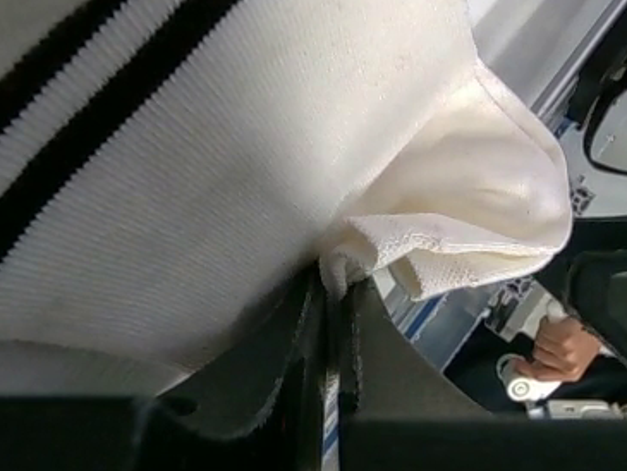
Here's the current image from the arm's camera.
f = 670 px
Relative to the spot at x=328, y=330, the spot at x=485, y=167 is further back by 4 cm.
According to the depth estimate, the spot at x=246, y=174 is 10 cm from the camera.
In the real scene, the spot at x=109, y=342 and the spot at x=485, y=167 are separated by 8 cm, point to point.
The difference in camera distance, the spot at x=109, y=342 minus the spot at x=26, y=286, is 2 cm.
